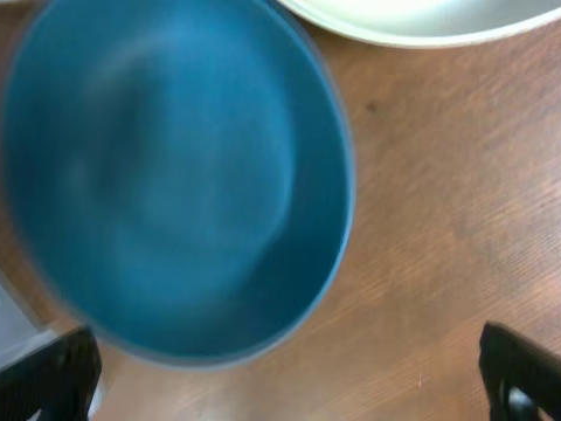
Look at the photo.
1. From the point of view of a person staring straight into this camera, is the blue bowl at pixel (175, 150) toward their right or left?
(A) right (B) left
A
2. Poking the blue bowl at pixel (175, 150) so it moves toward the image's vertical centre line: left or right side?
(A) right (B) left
B
